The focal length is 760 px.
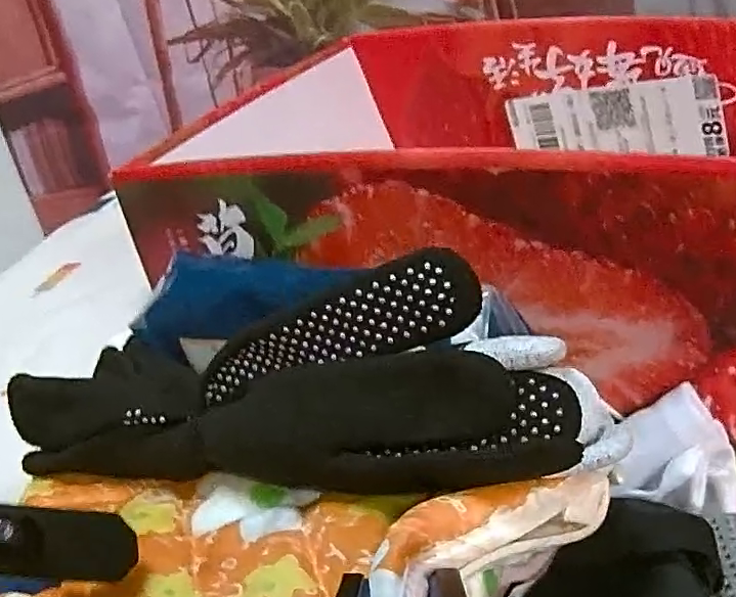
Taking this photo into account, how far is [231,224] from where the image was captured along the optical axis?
30.6 cm

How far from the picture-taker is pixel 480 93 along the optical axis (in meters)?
0.465

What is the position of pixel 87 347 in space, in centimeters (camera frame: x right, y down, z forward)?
(-17.4, 2.6, 45.4)

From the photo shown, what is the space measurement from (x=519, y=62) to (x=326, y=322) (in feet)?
1.084

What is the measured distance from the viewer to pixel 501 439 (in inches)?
5.95

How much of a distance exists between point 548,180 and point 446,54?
26.1 centimetres

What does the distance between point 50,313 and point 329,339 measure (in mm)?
417

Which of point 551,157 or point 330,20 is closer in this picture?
point 551,157

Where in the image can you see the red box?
[640,270]

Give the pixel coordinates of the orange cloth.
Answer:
(230, 577)

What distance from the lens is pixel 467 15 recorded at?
0.692 metres

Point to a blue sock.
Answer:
[220,301]

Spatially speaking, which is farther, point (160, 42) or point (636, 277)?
point (160, 42)

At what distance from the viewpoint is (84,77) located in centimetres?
90.7

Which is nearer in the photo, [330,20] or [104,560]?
[104,560]

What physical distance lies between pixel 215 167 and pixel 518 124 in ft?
0.767

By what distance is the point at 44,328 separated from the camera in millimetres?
502

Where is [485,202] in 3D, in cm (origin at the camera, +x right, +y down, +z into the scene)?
(3.8, -3.2, 24.7)

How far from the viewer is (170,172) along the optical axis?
30.8 centimetres

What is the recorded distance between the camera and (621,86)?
419 mm
